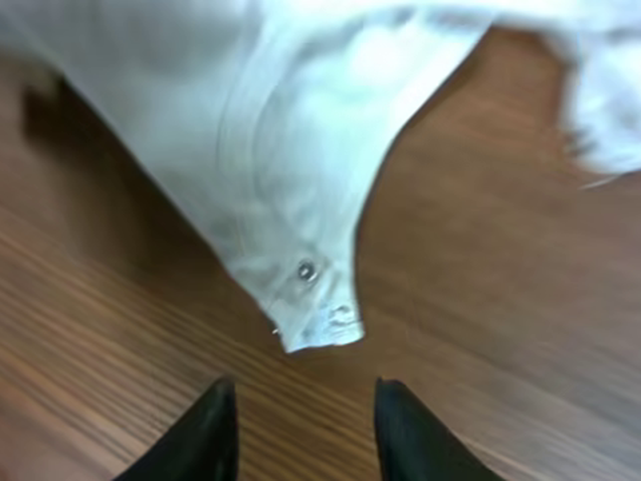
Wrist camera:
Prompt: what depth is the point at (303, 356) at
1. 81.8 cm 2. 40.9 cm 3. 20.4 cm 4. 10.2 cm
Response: 3

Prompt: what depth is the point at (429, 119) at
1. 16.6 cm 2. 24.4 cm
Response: 1

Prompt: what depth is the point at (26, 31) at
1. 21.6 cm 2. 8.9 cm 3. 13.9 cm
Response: 1

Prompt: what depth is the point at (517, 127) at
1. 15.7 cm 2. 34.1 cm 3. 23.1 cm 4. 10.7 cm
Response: 1

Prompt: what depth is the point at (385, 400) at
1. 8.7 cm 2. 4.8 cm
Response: 1

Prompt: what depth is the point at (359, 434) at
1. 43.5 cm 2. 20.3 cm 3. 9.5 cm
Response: 2

